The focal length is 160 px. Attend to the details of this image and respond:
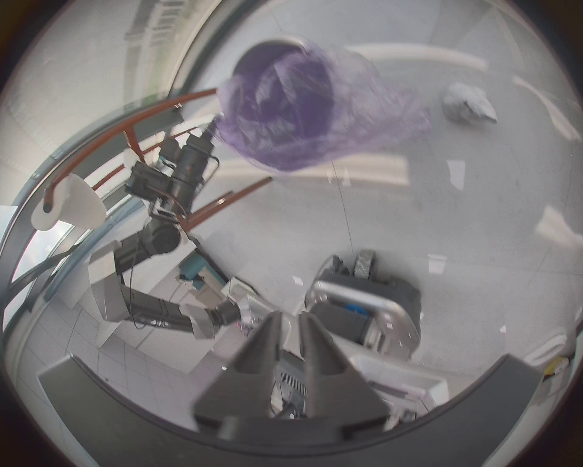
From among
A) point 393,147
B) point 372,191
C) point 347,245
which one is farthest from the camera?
point 347,245

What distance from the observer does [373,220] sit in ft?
1.610

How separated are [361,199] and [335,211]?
0.379ft

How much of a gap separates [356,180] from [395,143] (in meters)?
0.157

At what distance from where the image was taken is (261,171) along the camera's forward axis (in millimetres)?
660

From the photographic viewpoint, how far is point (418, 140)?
0.904 feet

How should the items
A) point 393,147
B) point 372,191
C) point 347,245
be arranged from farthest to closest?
1. point 347,245
2. point 372,191
3. point 393,147

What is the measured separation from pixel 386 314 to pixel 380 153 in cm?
46.0

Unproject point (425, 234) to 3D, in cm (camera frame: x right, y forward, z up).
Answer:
(42.1, 39.7, -0.2)

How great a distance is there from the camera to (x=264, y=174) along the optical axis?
654 millimetres

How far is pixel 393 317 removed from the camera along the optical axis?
392 mm

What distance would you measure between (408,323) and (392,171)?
452mm

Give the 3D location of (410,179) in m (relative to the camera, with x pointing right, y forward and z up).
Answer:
(0.321, 0.345, 0.146)

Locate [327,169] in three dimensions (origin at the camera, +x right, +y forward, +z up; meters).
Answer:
(0.118, 0.474, 0.206)

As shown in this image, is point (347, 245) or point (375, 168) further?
point (347, 245)

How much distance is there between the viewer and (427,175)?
0.308 meters

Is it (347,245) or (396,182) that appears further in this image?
(347,245)

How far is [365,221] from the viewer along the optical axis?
510 mm

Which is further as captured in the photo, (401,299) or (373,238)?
(373,238)

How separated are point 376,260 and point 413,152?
15.13 inches

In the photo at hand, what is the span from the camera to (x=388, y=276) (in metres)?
0.573

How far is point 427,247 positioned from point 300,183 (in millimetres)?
497

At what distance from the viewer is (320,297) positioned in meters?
0.555
